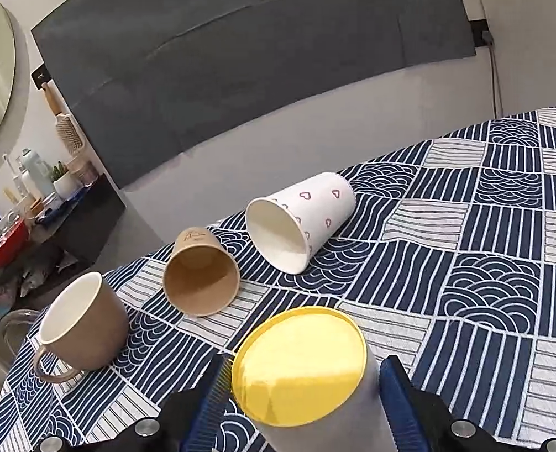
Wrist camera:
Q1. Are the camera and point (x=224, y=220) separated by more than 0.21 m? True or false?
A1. true

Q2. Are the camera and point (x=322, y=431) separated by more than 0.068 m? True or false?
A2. true

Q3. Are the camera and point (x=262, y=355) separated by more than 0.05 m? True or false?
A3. true

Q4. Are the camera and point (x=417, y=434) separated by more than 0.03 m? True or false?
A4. true

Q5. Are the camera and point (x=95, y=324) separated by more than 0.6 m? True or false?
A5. false

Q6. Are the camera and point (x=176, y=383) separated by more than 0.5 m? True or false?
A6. false

